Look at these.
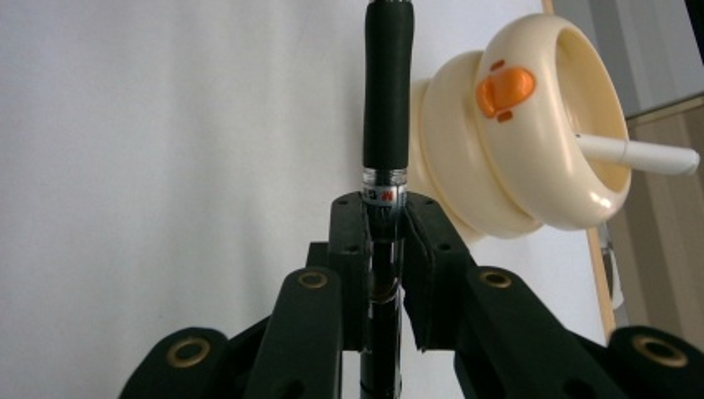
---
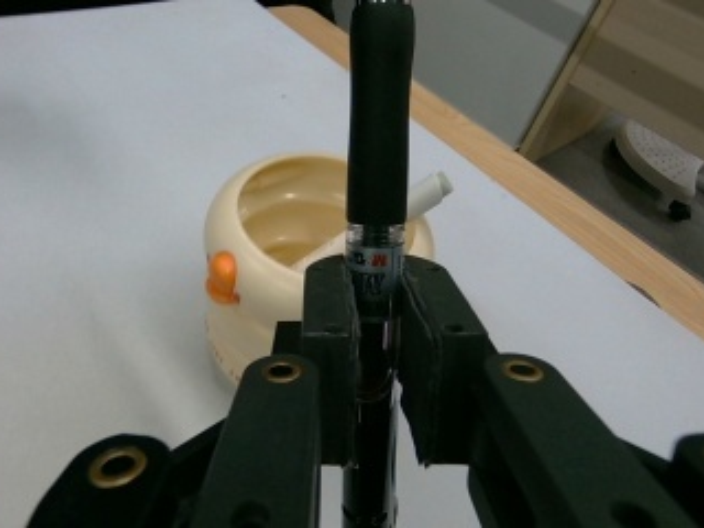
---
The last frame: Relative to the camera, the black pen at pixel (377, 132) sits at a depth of 9cm.
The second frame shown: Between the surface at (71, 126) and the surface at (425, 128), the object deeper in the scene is the surface at (425, 128).
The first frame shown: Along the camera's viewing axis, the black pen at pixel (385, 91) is 8cm out.
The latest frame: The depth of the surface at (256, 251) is 18cm.
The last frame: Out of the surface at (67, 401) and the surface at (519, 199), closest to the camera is the surface at (67, 401).
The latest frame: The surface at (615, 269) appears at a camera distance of 41cm.
